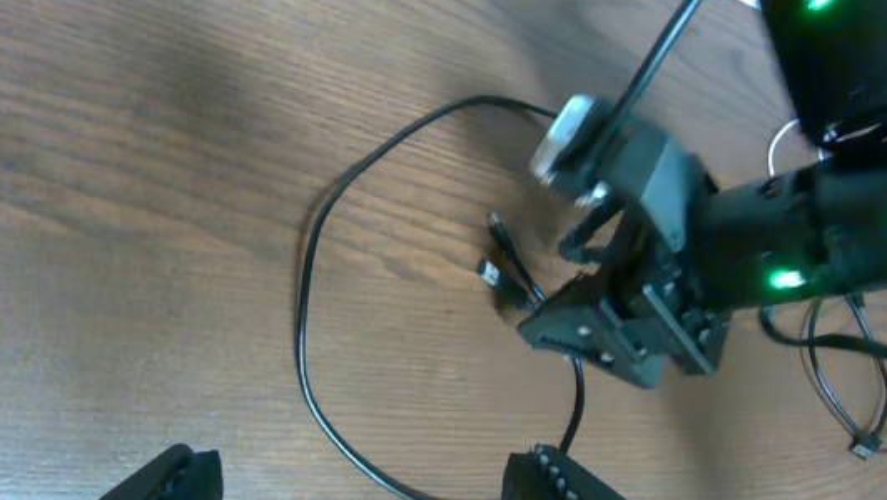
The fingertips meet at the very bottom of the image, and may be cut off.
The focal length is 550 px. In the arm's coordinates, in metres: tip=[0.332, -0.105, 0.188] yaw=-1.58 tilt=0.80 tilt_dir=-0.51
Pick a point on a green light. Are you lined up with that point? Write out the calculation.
Green light: pixel (785, 278)
Where the gripper would land if lowered vertically: (186, 430)
Error right in the image ≈ 0.208 m
Error up in the image ≈ 0.066 m
Image right, in the arm's axes = (cos(yaw), sin(yaw)) = (cos(-1.58), sin(-1.58)) = (-0.009, -1.000)
Image up, in the arm's axes = (-sin(yaw), cos(yaw)) = (1.000, -0.009)
Move = error right * image right + error up * image up = 0.208 * (-0.009, -1.000) + 0.066 * (1.000, -0.009) = (0.064, -0.209) m
Target = tip + move = (0.332, -0.105) + (0.064, -0.209) = (0.396, -0.314) m
Length of the move = sqrt(0.064^2 + (-0.209)^2) = 0.219 m
Lined up (within 0.02 m)? 0.219 >= 0.02, so no
